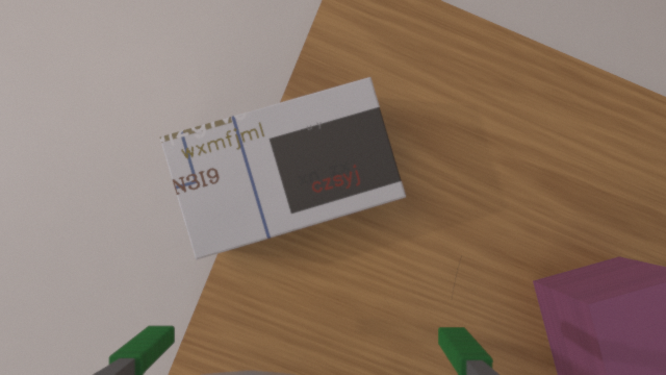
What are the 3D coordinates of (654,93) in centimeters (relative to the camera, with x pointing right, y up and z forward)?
(17.1, 5.0, 18.4)

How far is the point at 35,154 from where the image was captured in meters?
0.174

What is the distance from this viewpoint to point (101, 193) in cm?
17.5

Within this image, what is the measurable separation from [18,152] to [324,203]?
15.9cm

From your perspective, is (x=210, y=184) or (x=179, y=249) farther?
(x=179, y=249)

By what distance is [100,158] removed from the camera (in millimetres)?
175

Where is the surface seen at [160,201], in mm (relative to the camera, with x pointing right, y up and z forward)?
(-88, -7, 176)

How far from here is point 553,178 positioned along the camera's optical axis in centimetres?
18.2

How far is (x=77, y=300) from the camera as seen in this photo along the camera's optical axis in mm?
174

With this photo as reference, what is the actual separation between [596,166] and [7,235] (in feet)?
1.001

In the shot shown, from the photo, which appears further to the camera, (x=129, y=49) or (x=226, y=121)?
(x=129, y=49)

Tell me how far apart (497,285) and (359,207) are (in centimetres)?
9.2

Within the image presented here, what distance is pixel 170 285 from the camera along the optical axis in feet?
0.577

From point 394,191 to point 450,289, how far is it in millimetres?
69

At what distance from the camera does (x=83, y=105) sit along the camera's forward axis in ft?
0.574

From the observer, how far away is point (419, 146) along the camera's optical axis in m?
0.179

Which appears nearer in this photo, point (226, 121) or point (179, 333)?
point (226, 121)
